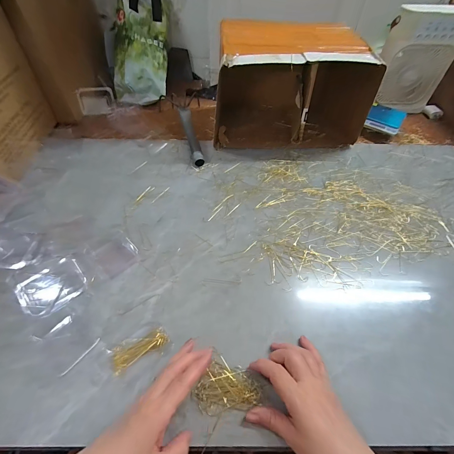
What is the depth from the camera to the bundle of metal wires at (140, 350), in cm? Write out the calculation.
Opposite edges: (112, 364), (165, 332)
Actual size parallel to the image plane: about 8.2 cm
Size in pixels = sqrt((165 - 112)^2 + (364 - 332)^2) = 62 px
Focal length: about 260 px
Depth = focal length * actual size / size in pixels = 260 * 8.2 / 62 = 34.4 cm
